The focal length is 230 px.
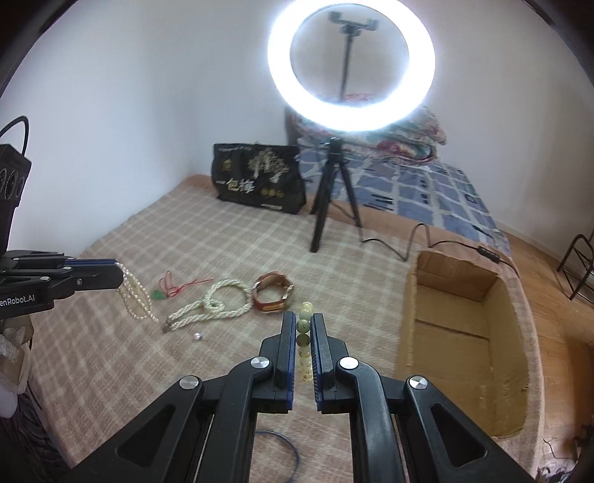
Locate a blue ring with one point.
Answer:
(289, 450)

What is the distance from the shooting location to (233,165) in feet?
1.62

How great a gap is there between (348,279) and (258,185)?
11.57 inches

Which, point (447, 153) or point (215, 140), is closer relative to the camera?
point (215, 140)

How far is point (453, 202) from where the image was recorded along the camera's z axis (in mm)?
671

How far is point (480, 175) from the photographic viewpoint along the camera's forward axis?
1.10 m

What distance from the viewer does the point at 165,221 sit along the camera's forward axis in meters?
0.47

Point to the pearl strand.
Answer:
[137, 301]

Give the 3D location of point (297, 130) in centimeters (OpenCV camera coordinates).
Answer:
(-0.9, -69.1, 110.8)

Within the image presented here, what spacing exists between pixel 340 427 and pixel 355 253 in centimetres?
28.8

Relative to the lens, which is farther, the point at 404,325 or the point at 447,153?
the point at 447,153

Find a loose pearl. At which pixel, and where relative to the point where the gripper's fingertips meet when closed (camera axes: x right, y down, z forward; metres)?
(196, 336), offset (-0.130, 0.062, 0.128)

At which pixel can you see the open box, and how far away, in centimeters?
(464, 334), 25.3 centimeters

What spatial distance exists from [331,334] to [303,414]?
10.6cm

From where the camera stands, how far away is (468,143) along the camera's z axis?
1.03 meters

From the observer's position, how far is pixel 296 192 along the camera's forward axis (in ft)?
1.55

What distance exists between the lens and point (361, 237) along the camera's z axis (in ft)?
1.43

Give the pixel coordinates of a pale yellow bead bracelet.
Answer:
(306, 307)

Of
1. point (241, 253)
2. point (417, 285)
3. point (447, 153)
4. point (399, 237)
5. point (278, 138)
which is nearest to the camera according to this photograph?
point (417, 285)

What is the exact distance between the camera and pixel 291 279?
34.7 centimetres

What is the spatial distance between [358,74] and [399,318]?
1.53 metres

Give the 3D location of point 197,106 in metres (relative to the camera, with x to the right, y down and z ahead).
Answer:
(-0.323, -0.482, 0.555)
